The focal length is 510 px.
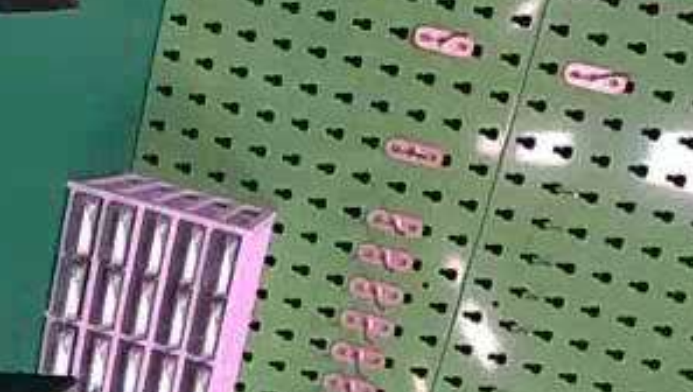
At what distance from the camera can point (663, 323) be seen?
0.701m

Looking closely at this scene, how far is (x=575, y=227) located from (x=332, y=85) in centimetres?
38.2

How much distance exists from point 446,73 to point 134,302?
1.599 ft

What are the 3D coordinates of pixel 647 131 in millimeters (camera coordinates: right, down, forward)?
(401, -86, 691)

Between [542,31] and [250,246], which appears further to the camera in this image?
[542,31]

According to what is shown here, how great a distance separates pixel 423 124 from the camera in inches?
26.90

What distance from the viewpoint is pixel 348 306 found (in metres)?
0.718

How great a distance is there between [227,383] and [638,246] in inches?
22.85

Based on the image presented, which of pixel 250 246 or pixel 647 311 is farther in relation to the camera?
pixel 647 311

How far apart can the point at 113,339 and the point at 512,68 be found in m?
0.601

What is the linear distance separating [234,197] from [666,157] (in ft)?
1.894

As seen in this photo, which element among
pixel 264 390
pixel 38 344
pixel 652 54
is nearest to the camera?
pixel 38 344

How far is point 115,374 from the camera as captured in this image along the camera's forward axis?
58.3 cm

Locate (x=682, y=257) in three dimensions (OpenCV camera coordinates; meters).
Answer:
(0.454, 0.084, 0.705)

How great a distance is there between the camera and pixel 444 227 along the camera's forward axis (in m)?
0.699

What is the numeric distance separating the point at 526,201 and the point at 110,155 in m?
0.554

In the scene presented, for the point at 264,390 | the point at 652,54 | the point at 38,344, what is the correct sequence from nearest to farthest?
the point at 38,344 < the point at 652,54 < the point at 264,390

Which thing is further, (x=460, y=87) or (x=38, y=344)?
(x=460, y=87)

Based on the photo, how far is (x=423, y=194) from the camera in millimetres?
695

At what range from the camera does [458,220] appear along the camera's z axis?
0.697m

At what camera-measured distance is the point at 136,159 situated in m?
0.706

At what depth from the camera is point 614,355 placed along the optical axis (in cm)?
72.3

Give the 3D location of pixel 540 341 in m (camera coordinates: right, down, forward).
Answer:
(0.266, 0.201, 0.711)
